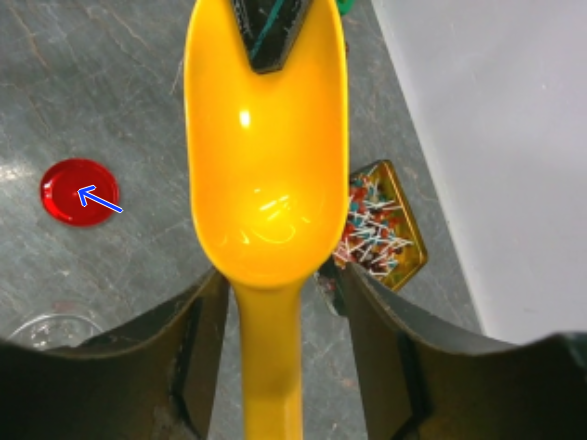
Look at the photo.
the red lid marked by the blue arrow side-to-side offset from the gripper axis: left: 200 mm
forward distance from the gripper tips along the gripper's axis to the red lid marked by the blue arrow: 163 mm
